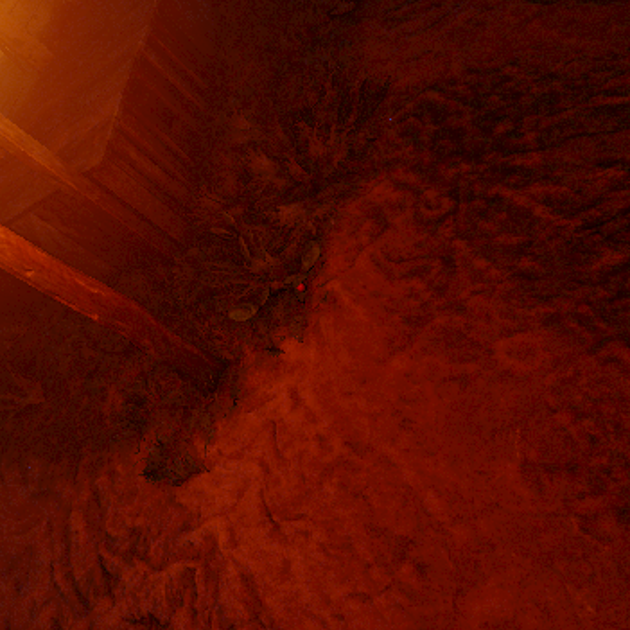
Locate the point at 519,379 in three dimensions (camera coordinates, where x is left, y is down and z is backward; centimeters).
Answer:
(-80, 23, -254)

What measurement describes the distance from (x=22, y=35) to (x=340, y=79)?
4190mm

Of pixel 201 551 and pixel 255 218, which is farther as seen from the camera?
pixel 255 218

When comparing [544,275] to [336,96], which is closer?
[544,275]

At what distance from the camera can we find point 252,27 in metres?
5.54

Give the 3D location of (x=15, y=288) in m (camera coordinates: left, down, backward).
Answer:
(2.71, -0.24, -4.86)

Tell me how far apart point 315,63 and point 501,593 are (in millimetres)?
3781

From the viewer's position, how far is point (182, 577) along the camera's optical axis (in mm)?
3005

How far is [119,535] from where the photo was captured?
11.0 ft

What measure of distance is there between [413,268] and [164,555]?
1985 millimetres

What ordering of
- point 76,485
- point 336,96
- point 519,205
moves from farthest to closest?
point 76,485, point 336,96, point 519,205

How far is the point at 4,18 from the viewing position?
5.41 meters

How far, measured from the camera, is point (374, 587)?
2489 mm

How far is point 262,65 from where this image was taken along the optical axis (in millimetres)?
5034

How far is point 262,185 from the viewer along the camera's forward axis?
11.8 feet

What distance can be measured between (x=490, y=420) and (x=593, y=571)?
22.7 inches

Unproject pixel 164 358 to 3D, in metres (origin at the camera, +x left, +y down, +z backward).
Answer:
(0.84, 0.22, -3.12)

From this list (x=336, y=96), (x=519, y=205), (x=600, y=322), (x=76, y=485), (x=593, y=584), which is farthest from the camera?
(x=76, y=485)

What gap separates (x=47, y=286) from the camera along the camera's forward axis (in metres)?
2.56

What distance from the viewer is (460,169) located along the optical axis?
3.16m

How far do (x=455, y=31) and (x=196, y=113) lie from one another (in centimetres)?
235

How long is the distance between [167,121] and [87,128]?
1.06 m
